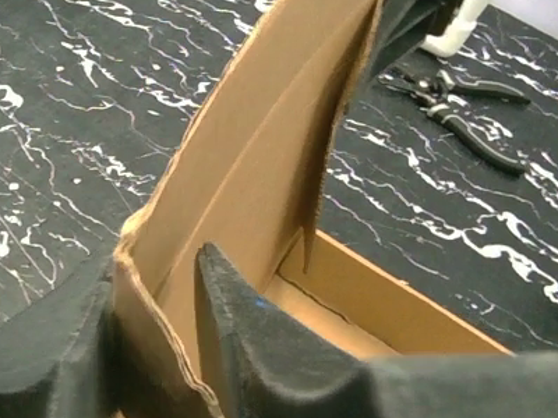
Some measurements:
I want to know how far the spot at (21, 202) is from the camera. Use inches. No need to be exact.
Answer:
It's roughly 17 inches from the lens.
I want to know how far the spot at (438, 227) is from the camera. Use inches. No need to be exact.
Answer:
It's roughly 22 inches from the lens.
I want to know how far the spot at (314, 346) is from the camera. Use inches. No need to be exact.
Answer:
It's roughly 3 inches from the lens.
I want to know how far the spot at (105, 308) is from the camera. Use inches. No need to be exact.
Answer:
It's roughly 4 inches from the lens.
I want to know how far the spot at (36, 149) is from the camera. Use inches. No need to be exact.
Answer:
It's roughly 18 inches from the lens.
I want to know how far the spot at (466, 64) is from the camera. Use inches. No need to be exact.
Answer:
It's roughly 28 inches from the lens.
